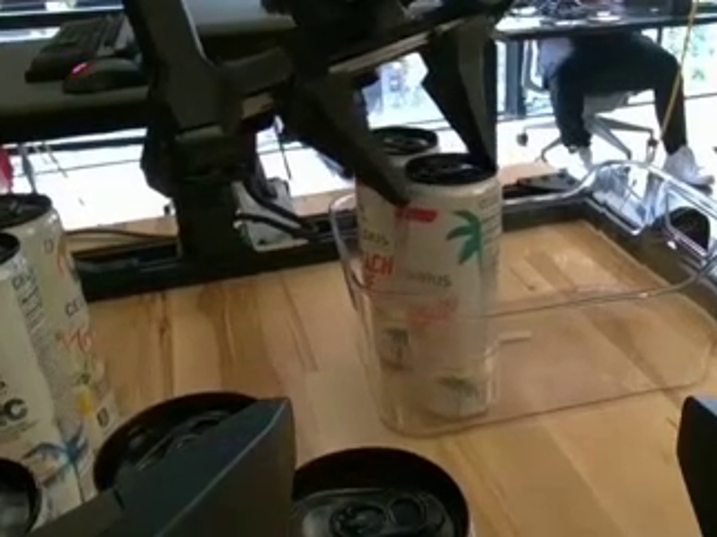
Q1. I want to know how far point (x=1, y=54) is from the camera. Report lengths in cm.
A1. 144.3

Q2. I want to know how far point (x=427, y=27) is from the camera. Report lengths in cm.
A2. 40.4

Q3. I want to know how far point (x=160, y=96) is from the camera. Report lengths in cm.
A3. 58.6

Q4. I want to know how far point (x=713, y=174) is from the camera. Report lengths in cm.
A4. 317.9

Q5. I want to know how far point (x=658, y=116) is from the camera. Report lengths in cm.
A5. 306.9

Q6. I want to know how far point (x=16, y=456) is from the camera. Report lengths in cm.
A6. 37.4

